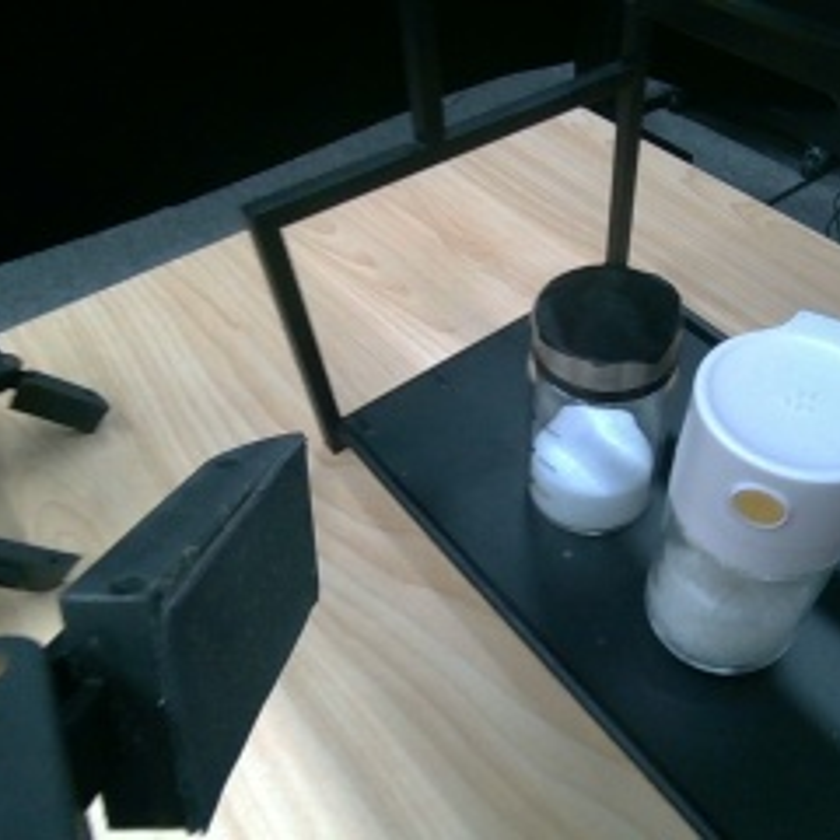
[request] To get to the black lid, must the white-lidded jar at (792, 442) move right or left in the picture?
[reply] Left.
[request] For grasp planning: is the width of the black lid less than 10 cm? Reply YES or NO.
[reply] YES.
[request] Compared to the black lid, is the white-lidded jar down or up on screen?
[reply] Down.
